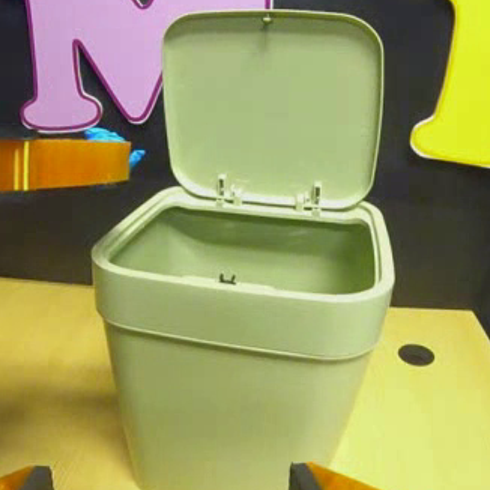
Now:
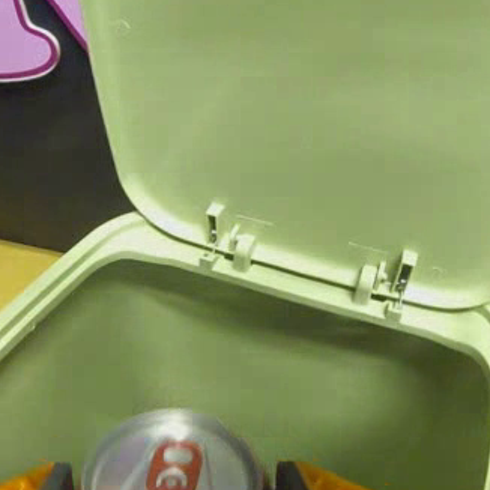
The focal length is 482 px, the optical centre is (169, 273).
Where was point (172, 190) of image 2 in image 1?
[196, 170]
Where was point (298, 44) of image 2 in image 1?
[258, 94]
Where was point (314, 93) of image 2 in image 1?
[266, 115]
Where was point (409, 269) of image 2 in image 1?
[319, 190]
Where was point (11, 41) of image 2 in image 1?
[68, 104]
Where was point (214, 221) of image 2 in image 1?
[222, 183]
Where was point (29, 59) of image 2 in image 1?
[79, 117]
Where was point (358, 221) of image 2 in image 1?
[291, 175]
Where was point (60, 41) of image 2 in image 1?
[104, 105]
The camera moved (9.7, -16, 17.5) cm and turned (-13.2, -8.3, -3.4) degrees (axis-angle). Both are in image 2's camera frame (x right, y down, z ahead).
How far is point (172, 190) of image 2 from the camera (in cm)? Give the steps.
In image 1: (196, 170)
Lens distortion: too large to triangulate
Estimated depth ≈ 22.7 cm
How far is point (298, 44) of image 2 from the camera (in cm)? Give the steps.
In image 1: (258, 94)
Lens distortion: too large to triangulate
Estimated depth ≈ 14.4 cm
